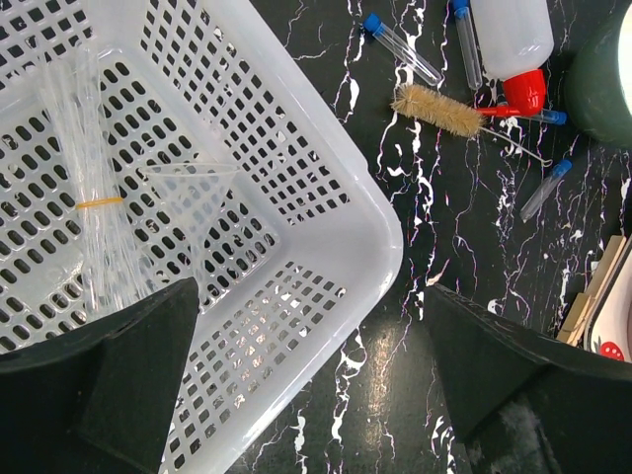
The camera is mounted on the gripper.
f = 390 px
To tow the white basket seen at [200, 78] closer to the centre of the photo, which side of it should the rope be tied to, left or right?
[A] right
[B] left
[A]
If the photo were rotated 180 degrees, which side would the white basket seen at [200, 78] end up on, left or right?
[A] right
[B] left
[A]
